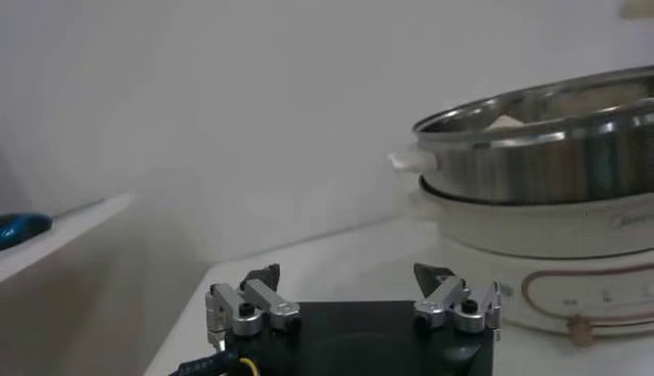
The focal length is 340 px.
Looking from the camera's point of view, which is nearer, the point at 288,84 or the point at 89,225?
the point at 89,225

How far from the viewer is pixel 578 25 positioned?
2.122 feet

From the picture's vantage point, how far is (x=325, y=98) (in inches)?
26.23

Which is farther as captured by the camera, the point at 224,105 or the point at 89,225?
the point at 224,105

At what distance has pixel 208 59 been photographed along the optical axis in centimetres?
63.5

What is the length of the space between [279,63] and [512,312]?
1.822ft

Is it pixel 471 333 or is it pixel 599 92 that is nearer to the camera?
pixel 471 333

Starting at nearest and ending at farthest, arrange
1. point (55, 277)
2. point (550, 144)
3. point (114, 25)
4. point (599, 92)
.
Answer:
point (550, 144), point (599, 92), point (114, 25), point (55, 277)

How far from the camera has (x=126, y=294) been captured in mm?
741

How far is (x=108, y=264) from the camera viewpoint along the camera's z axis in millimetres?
721

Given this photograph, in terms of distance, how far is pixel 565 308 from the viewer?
312 mm

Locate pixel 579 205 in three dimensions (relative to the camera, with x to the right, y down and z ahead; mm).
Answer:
(205, 12, 273)

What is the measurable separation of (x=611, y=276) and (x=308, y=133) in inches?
20.63

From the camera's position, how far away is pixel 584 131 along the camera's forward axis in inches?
10.14

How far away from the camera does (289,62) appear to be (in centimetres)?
64.5

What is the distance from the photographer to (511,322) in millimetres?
363

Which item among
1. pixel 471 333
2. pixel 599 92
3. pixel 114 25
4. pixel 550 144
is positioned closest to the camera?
pixel 471 333

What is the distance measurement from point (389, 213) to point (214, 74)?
0.457m

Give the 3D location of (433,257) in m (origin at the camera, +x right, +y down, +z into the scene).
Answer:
(0.165, 0.107, 0.536)

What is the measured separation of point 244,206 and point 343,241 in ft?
0.729

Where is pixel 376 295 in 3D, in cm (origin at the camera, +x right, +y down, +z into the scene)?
(6.6, 14.9, 47.9)

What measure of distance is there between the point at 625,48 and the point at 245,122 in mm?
771

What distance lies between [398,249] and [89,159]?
0.629m
